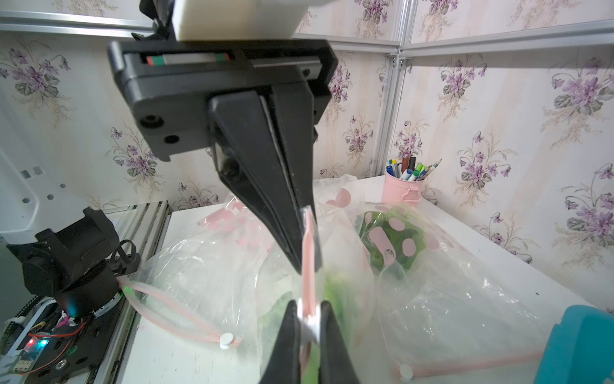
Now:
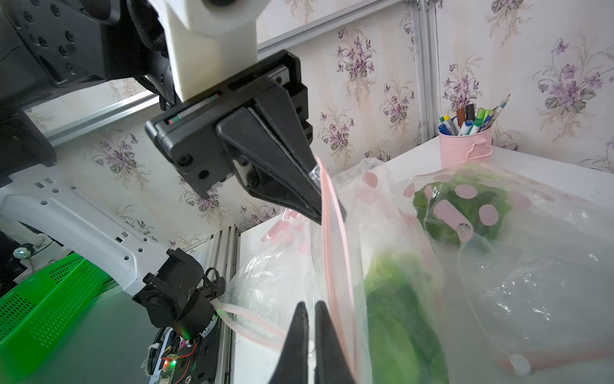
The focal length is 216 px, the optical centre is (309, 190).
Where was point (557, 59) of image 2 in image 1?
[475, 145]
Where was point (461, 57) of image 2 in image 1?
[414, 118]
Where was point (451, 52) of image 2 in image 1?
[408, 111]
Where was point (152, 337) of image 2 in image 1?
[19, 307]
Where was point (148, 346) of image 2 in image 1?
[8, 319]
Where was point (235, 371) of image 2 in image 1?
[129, 359]
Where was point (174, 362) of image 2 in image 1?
[44, 342]
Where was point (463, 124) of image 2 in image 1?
[405, 171]
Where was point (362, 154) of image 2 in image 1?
[318, 170]
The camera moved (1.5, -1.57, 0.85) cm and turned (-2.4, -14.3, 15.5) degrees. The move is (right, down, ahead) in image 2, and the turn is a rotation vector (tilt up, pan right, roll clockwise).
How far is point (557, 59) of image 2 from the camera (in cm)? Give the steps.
Match in image 1: (475, 145)
Lens distortion: small, but non-square pixels can throw off triangulation
Depth ≈ 41.0 cm
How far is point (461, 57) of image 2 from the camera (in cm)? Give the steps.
Match in image 1: (414, 118)
Lens distortion: small, but non-square pixels can throw off triangulation
Depth ≈ 57.7 cm
